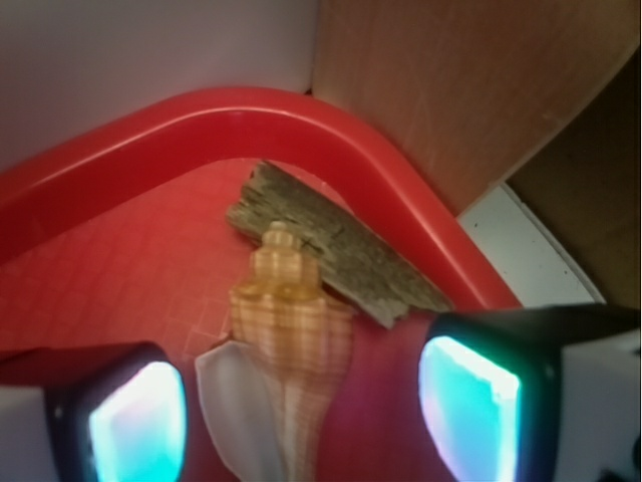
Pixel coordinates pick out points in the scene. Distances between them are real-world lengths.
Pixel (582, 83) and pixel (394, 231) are 2.1 in apart.
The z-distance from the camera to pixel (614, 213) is 3.5 in.
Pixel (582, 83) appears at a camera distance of 2.0 in.
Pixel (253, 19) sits 3.7 in from the camera.
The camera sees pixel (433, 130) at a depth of 3.3 in.
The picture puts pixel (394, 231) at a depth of 3.7 in.
